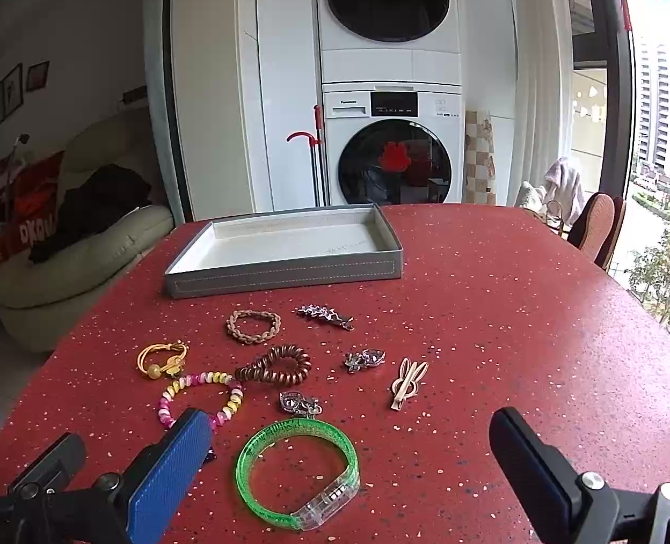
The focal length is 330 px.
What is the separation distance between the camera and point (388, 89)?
1220mm

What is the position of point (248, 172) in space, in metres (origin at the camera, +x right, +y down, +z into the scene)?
(-0.313, -0.369, 1.143)

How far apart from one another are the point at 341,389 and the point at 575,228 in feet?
2.998

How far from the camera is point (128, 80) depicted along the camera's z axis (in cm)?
160.6

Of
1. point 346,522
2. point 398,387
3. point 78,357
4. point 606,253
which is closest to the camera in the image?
point 346,522

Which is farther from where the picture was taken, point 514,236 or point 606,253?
point 606,253

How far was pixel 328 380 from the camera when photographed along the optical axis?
24.9 centimetres

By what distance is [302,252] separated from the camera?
465 millimetres

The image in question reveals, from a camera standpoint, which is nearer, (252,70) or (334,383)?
(334,383)

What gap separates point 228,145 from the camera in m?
1.091

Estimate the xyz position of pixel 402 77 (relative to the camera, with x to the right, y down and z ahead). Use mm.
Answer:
(265, -822, 1188)

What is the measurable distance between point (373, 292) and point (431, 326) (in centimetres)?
8.3

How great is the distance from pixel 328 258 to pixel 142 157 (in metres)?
1.467

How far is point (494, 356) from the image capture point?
254 millimetres

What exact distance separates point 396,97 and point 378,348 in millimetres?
1266

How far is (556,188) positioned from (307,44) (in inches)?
43.88

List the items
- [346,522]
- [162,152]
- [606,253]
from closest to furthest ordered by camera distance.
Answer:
[346,522]
[606,253]
[162,152]

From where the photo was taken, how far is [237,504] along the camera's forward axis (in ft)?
0.507

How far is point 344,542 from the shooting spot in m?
0.132

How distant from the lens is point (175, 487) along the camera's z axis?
0.072 meters

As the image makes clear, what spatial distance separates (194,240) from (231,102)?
2.573ft

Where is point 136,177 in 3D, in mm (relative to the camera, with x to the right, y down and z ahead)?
(-913, -465, 1289)

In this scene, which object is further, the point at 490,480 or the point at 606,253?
the point at 606,253
